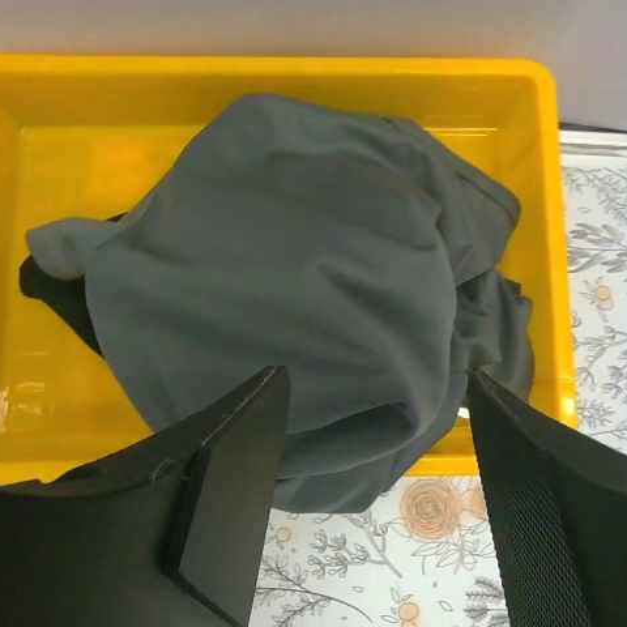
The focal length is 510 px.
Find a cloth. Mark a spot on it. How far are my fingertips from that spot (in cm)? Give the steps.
Where the fingertips would meet: at (374, 380), depth ≈ 14.9 cm
Cloth: at (320, 242), depth ≈ 22.5 cm
Forward = object depth − fingertip depth = 22.5 − 14.9 = 7.6 cm
Right of the fingertips ≈ -2.4 cm
Down from the fingertips ≈ -5.1 cm
Distance = √(forward² + right² + down²) = √(7.6² + (-2.4)² + (-5.1)²) = 9.5 cm
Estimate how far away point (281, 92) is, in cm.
31.9
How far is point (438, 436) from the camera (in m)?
0.266
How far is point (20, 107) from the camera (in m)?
0.328
